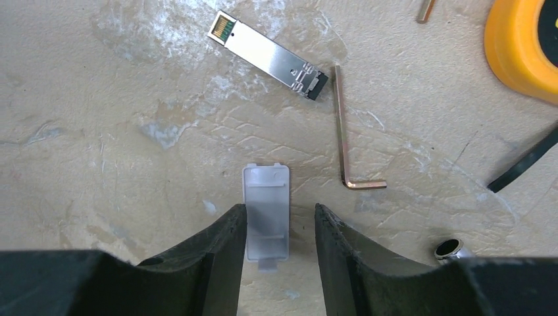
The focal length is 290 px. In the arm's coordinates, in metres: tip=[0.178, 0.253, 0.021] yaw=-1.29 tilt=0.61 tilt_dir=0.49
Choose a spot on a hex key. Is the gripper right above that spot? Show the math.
Hex key: at (368, 184)
Going straight down, the gripper lands at: (281, 209)
Gap right in the picture: about 0.043 m
Gap up in the picture: about 0.016 m
Picture right, in the arm's axes = (cos(yaw), sin(yaw)) = (cos(-1.29), sin(-1.29)) = (0.277, -0.961)
Picture up, in the arm's axes = (-sin(yaw), cos(yaw)) = (0.961, 0.277)
Move = gap right * picture right + gap up * picture up = 0.043 * (0.277, -0.961) + 0.016 * (0.961, 0.277) = (0.027, -0.037) m
Target = tip + move = (0.178, 0.253) + (0.027, -0.037) = (0.205, 0.216) m
Distance to move = sqrt(0.027^2 + (-0.037)^2) = 0.046 m
Lined up (within 0.02 m)? 0.046 >= 0.02, so no
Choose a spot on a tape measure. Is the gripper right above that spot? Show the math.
Tape measure: at (522, 23)
Going straight down, the gripper lands at: (281, 209)
Gap right in the picture: about 0.092 m
Gap up in the picture: about 0.085 m
Picture right, in the arm's axes = (cos(yaw), sin(yaw)) = (cos(-1.29), sin(-1.29)) = (0.277, -0.961)
Picture up, in the arm's axes = (-sin(yaw), cos(yaw)) = (0.961, 0.277)
Move = gap right * picture right + gap up * picture up = 0.092 * (0.277, -0.961) + 0.085 * (0.961, 0.277) = (0.107, -0.065) m
Target = tip + move = (0.178, 0.253) + (0.107, -0.065) = (0.285, 0.188) m
Distance to move = sqrt(0.107^2 + (-0.065)^2) = 0.125 m
Lined up (within 0.02 m)? 0.125 >= 0.02, so no
